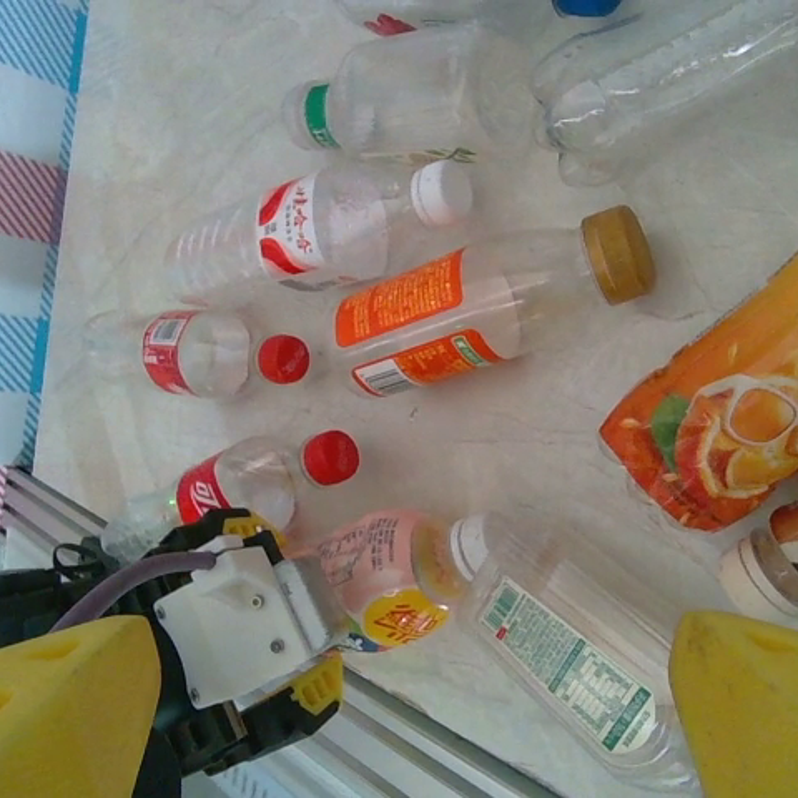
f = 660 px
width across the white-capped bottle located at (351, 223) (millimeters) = 64
